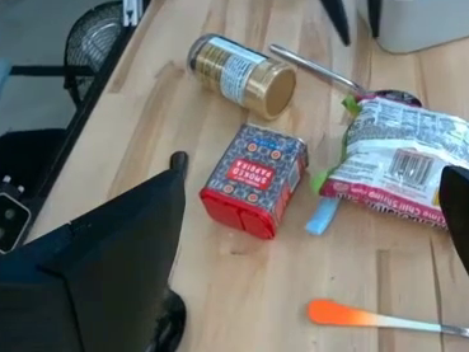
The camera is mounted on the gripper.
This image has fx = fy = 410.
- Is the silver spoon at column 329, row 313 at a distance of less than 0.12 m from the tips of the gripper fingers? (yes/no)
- no
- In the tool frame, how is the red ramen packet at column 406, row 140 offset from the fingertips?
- 0.087 m to the right, 0.076 m down, 0.208 m forward
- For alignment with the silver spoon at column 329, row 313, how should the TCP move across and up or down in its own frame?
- 0.024 m to the right, 0.187 m down
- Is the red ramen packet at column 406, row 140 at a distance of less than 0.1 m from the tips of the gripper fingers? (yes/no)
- no
